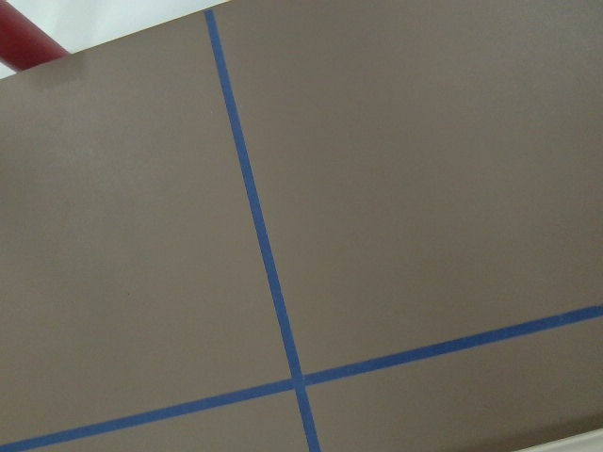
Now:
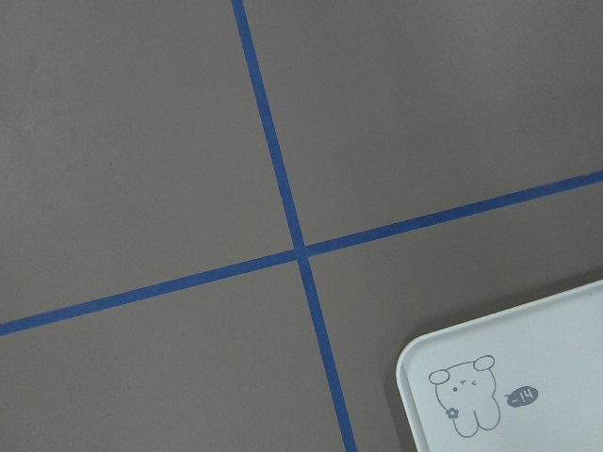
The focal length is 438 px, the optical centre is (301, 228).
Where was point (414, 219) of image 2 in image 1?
[412, 351]
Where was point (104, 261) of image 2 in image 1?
[117, 384]
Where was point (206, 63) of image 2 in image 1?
[214, 198]
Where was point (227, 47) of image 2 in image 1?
[232, 183]
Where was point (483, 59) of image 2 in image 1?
[481, 186]
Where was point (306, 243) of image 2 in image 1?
[304, 372]
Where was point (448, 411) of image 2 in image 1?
out of view
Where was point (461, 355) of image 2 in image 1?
out of view
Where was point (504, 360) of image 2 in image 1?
out of view
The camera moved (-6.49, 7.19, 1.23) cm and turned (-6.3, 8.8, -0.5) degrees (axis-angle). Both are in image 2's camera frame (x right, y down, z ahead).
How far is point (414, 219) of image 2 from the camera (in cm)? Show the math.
Same point in image 1: (412, 351)
Lens distortion: small
Corrected for the turn = (412, 351) rotated by (6.3, -8.8, 0.5) degrees = (340, 298)
Parallax in y = 298 − 219 = 79 px
Pixels from centre = 298 − 228 = 70 px
Depth = (focal length × move down − pixels from centre × move ahead) ÷ parallax = (438 × 7.19 − 70 × 1.23) ÷ 79 = (3149.22 − 86.1) ÷ 79 = 3063.12 ÷ 79 = 38.8 cm
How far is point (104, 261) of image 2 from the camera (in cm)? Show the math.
Same point in image 1: (117, 384)
Lens distortion: small
Corrected for the turn = (117, 384) rotated by (6.3, -8.8, 0.5) degrees = (38, 340)
Parallax in y = 340 − 261 = 79 px
Pixels from centre = 340 − 228 = 112 px
Depth = (focal length × move down − pixels from centre × move ahead) ÷ parallax = (438 × 7.19 − 112 × 1.23) ÷ 79 = (3149.22 − 137.76) ÷ 79 = 3011.46 ÷ 79 = 38.1 cm
